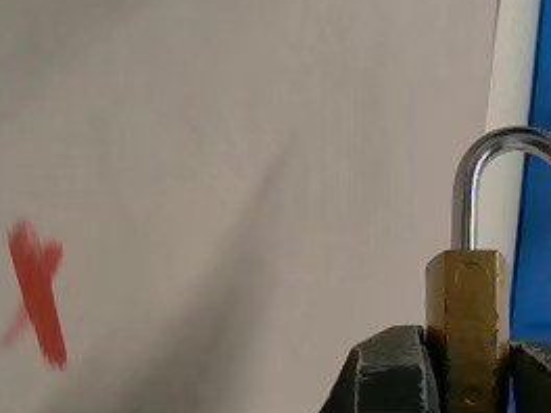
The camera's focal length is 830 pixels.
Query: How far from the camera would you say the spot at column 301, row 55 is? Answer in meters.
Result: About 0.166 m
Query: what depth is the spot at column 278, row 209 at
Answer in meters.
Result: About 0.157 m
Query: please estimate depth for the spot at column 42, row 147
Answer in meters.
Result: About 0.103 m
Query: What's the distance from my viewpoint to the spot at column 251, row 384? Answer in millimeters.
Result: About 146 mm
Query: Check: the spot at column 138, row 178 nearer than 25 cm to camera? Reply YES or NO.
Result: YES
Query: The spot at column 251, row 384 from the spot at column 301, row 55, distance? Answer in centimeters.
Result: About 6.4 cm
